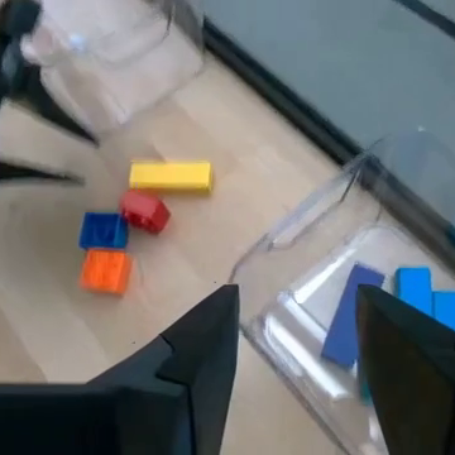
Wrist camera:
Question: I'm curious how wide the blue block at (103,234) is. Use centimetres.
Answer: 3.8 cm

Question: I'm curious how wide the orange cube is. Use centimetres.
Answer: 3.7 cm

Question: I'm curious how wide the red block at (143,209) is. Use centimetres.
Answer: 2.9 cm

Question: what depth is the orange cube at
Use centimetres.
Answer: 33.0 cm

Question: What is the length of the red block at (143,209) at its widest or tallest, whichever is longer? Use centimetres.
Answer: 4.0 cm

